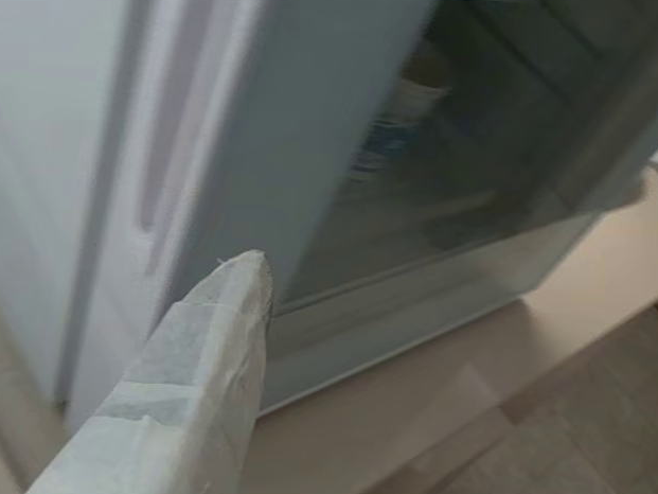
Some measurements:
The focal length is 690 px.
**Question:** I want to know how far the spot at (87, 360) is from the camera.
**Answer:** Its depth is about 323mm.

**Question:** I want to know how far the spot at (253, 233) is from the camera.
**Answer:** That's 236mm.

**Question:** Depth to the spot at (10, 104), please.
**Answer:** About 298mm.

